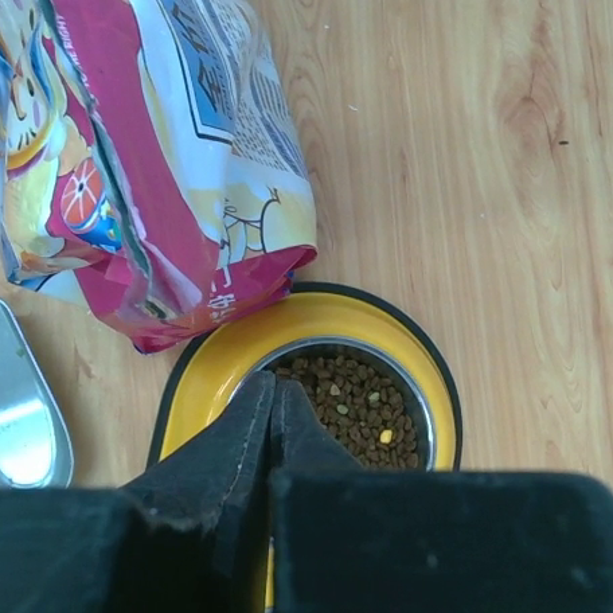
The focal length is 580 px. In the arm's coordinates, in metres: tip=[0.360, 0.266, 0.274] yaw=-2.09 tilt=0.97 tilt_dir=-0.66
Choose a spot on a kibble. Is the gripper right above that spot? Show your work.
Kibble: at (359, 405)
Spot straight below the gripper: (222, 375)
Gap right in the image ≈ 0.087 m
Gap up in the image ≈ -0.019 m
Image right, in the arm's axes = (cos(yaw), sin(yaw)) = (cos(-2.09), sin(-2.09)) = (-0.496, -0.868)
Image up, in the arm's axes = (-sin(yaw), cos(yaw)) = (0.868, -0.496)
Move = gap right · image right + gap up · image up = 0.087 · (-0.496, -0.868) + (-0.019) · (0.868, -0.496) = (-0.060, -0.066) m
Goal = tip + move = (0.360, 0.266) + (-0.060, -0.066) = (0.300, 0.200) m
Distance to move = √((-0.060)² + (-0.066)²) = 0.089 m
Lined up (within 0.02 m)? 0.089 ≥ 0.02, so no
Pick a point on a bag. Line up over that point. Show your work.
Bag: at (139, 161)
Spot straight below the gripper: (222, 375)
Gap right in the image ≈ -0.037 m
Gap up in the image ≈ 0.069 m
Image right, in the arm's axes = (cos(yaw), sin(yaw)) = (cos(-2.09), sin(-2.09)) = (-0.496, -0.868)
Image up, in the arm's axes = (-sin(yaw), cos(yaw)) = (0.868, -0.496)
Move = gap right · image right + gap up · image up = -0.037 · (-0.496, -0.868) + 0.069 · (0.868, -0.496) = (0.078, -0.002) m
Goal = tip + move = (0.360, 0.266) + (0.078, -0.002) = (0.438, 0.264) m
Distance to move = √(0.078² + (-0.002)²) = 0.078 m
Lined up before the move (within 0.02 m)? 0.078 ≥ 0.02, so no
